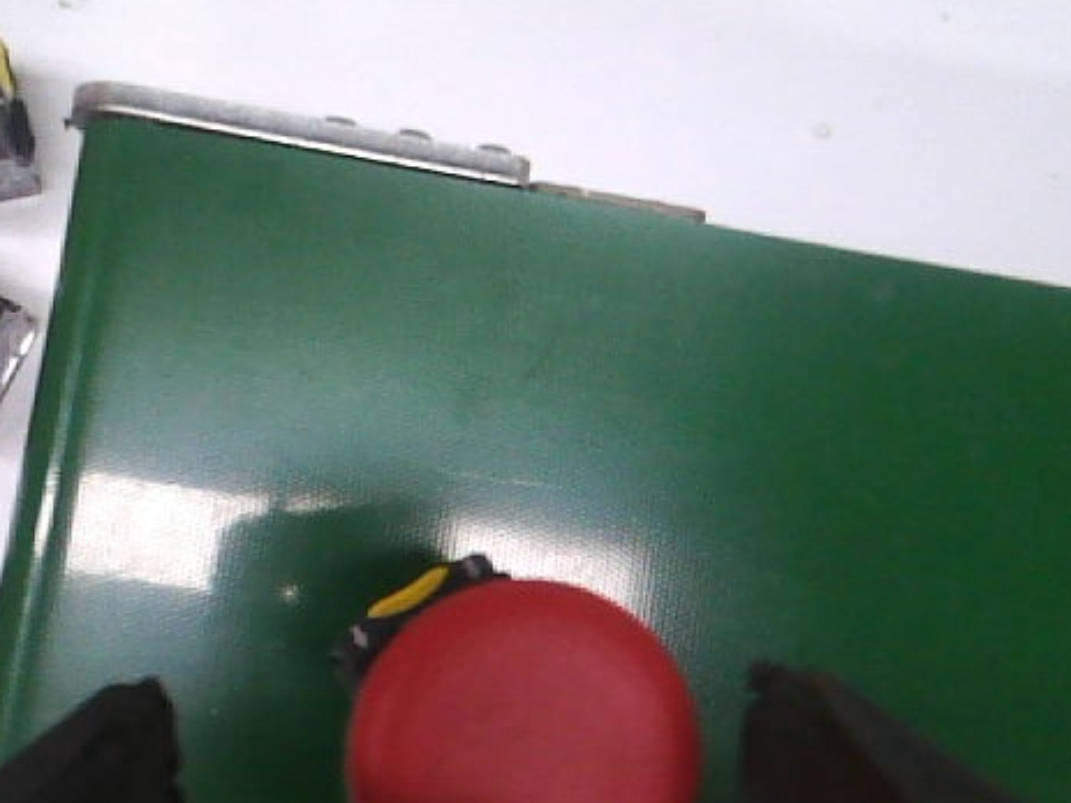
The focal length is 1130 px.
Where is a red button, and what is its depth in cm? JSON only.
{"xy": [526, 743], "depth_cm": 12.7}
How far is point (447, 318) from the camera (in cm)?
19.8
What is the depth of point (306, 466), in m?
0.195
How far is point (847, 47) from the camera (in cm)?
28.0
